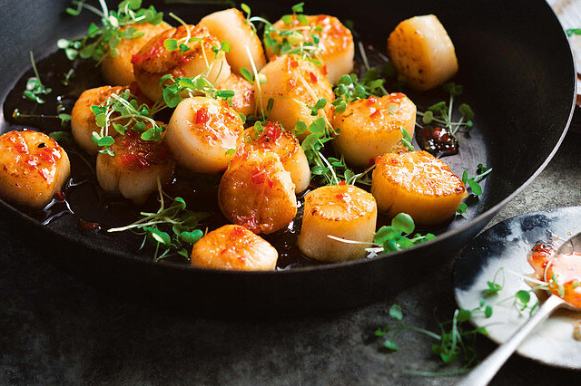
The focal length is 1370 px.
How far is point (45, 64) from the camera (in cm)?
67.3
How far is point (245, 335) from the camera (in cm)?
56.7
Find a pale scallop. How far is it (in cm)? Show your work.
Location: (178, 59)
Edge pixels: (132, 68), (221, 51)
Size in the image = √((221 - 132)² + (68 - 51)²) = 91 px
Physical size ≈ 4.0 cm
Distance from the camera = focal length × physical size / size in the image = 1370 × 4.0 / 91 = 60.2 cm
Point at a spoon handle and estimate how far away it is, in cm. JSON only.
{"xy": [476, 381], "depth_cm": 52.5}
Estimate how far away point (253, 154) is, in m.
0.57
